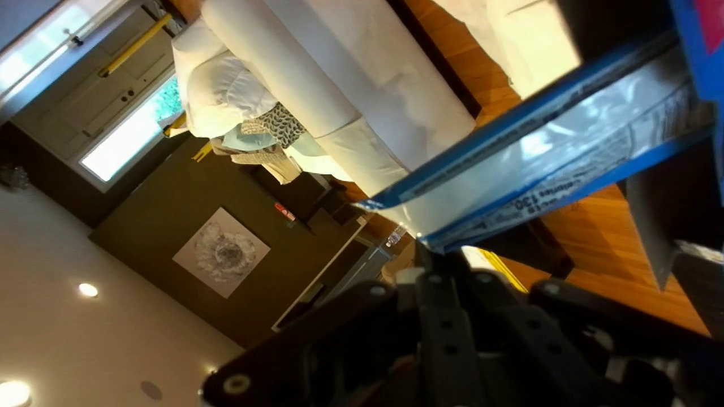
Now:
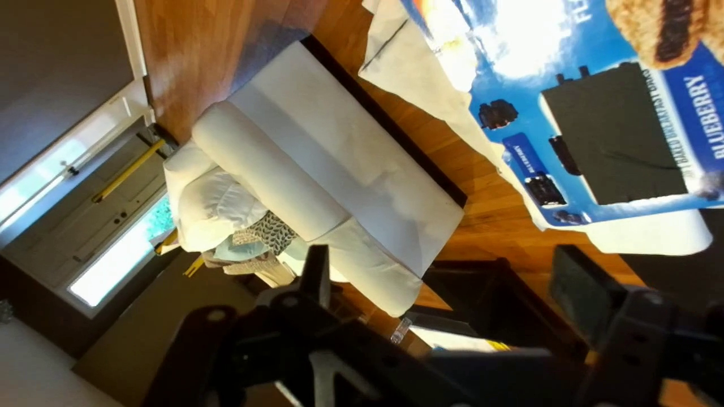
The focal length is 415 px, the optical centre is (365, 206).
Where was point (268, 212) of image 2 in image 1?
[277, 104]
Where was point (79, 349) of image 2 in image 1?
[96, 218]
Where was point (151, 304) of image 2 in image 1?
[161, 185]
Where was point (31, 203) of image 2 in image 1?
[37, 71]
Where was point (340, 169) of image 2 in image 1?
[354, 65]
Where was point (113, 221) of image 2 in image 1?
[120, 99]
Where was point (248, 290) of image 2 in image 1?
[255, 181]
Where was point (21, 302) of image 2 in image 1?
[35, 171]
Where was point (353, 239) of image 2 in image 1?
[361, 139]
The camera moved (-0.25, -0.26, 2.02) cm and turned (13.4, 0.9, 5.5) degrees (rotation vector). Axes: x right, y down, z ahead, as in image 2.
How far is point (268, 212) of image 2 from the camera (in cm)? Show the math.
In image 1: (277, 104)
Lens distortion: small
With the camera's turn undone = (277, 104) rotated by (-13.4, -0.9, -5.5) degrees = (268, 212)
Parallax in x = 268 − 268 = 0 px, too small to triangulate
Depth by eye ≈ 155.8 cm
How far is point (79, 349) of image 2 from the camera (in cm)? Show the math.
In image 1: (96, 218)
Lens distortion: small
With the camera's turn undone = (96, 218) rotated by (-13.4, -0.9, -5.5) degrees = (82, 346)
Parallax in x = 82 − 79 = 3 px, too small to triangulate
Depth by eye ≈ 470.1 cm
